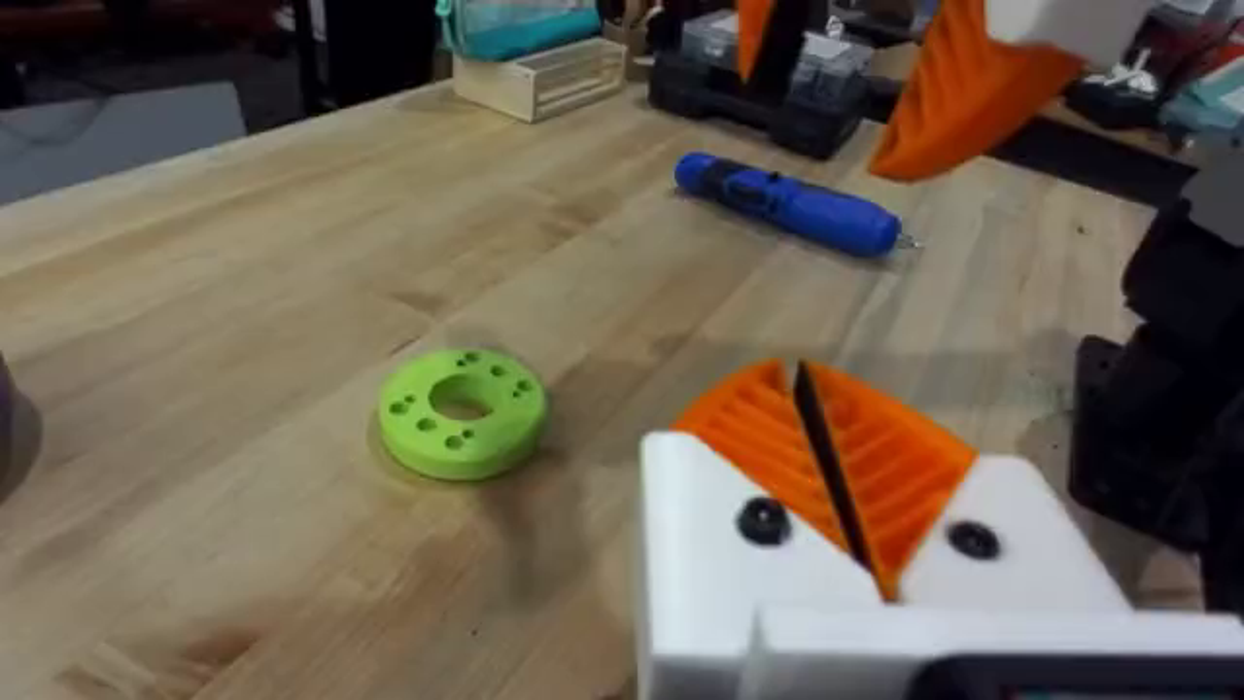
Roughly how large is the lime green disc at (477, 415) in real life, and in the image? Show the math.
True size ≈ 8.5 cm
Edge pixels: (378, 415), (545, 415)
Size in the image = 545 - 378 = 167 px
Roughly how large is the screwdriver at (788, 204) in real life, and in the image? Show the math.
True size ≈ 23.7 cm
Edge pixels: (674, 169), (919, 246)
Size in the image = sqrt((919 - 674)^2 + (246 - 169)^2) = 257 px
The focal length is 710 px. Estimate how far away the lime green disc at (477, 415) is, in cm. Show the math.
Depth = focal length * true size / size in the image = 710 * 8.5 / 167 = 36.1 cm
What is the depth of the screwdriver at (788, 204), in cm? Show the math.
Depth = focal length * true size / size in the image = 710 * 23.7 / 257 = 65.5 cm
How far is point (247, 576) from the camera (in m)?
0.303
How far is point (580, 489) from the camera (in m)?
0.368
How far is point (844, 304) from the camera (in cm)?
55.2
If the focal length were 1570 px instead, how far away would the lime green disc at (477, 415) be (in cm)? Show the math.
Depth = focal length * true size / size in the image = 1570 * 8.5 / 167 = 79.9 cm
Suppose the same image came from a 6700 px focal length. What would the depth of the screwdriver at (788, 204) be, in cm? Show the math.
Depth = focal length * true size / size in the image = 6700 * 23.7 / 257 = 617.9 cm
